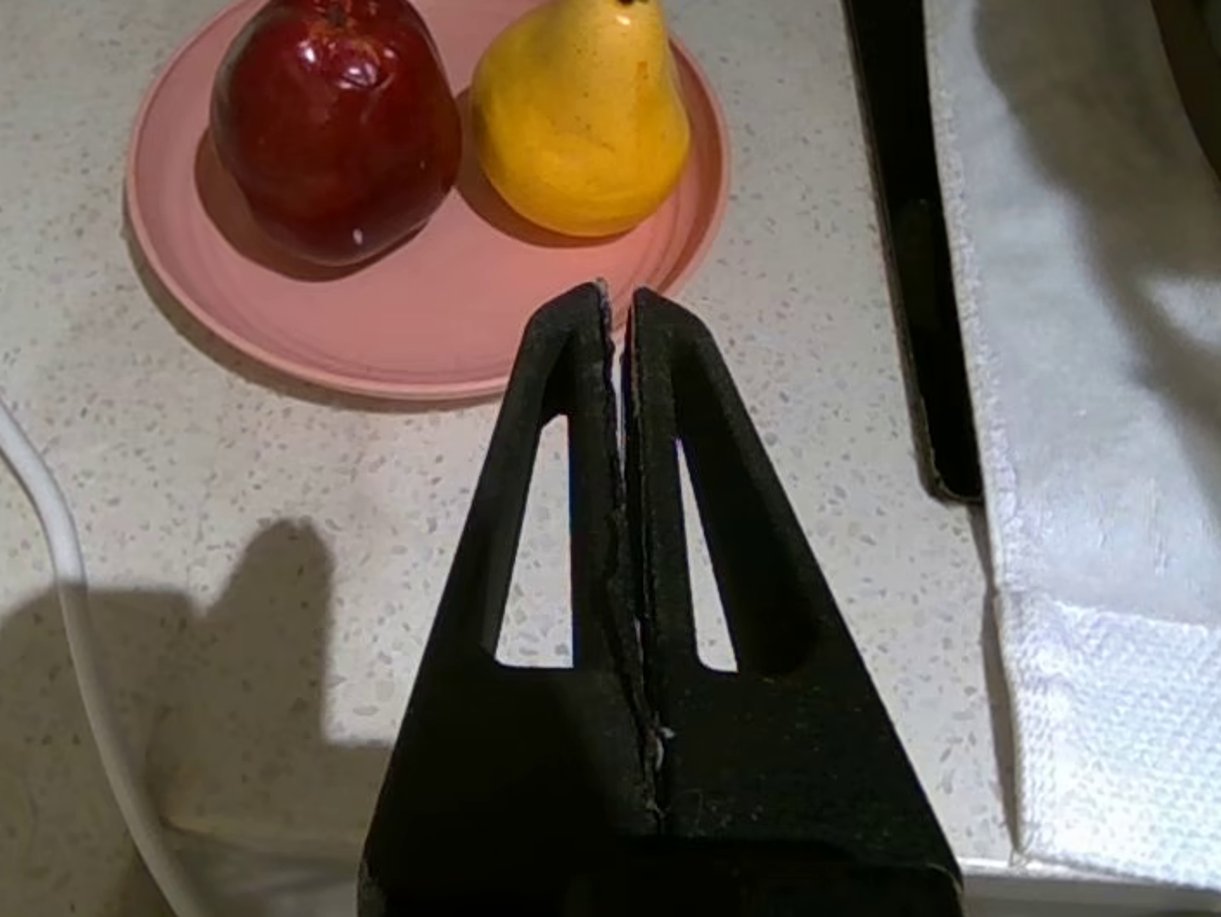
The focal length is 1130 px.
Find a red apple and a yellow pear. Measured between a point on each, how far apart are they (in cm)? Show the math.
Red apple: pixel (332, 120), depth ≈ 31.7 cm
Yellow pear: pixel (580, 102), depth ≈ 33.4 cm
Offset across the image ≈ 7.2 cm
Depth offset = 33.4 - 31.7 = 1.7 cm
Total distance = √(offset across the image² + depth offset²) = √(7.2² + 1.7²) = 7.4 cm
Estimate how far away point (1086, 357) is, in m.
0.352
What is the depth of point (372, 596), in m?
0.319
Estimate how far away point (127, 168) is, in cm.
36.5
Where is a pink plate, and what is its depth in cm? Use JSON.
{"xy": [395, 327], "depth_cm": 36.1}
